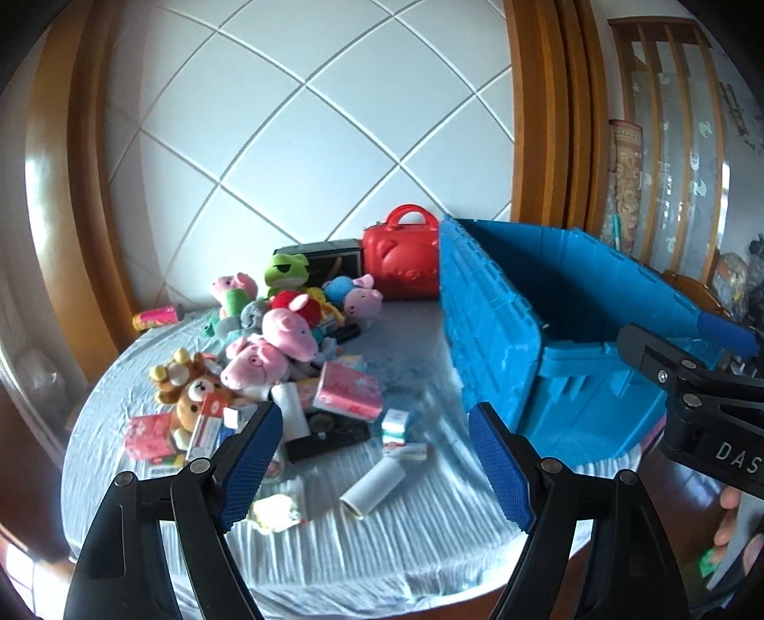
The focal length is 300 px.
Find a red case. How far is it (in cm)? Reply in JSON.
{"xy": [401, 260], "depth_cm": 84.2}
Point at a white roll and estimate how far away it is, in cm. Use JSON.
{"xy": [373, 489], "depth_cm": 36.8}
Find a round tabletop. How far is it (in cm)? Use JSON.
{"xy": [392, 563], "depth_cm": 30.0}
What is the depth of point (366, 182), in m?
0.882
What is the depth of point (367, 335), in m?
0.778
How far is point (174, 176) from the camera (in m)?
0.709
